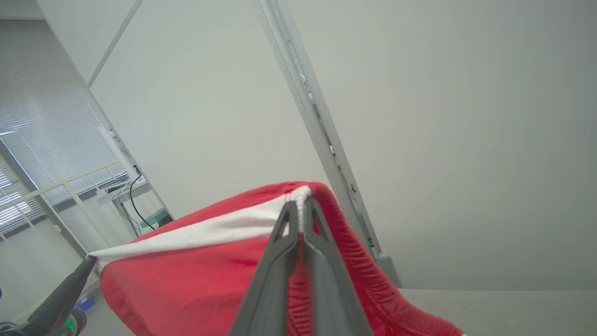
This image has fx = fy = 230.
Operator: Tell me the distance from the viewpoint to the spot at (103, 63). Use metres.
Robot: 0.862 m
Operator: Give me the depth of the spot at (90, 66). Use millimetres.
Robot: 888 mm
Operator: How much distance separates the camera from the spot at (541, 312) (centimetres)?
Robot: 30.9 cm
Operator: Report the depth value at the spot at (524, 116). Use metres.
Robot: 0.411 m
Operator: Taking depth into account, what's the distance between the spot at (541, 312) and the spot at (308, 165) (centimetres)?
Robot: 54.1 cm
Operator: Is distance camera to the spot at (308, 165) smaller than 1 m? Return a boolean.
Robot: true
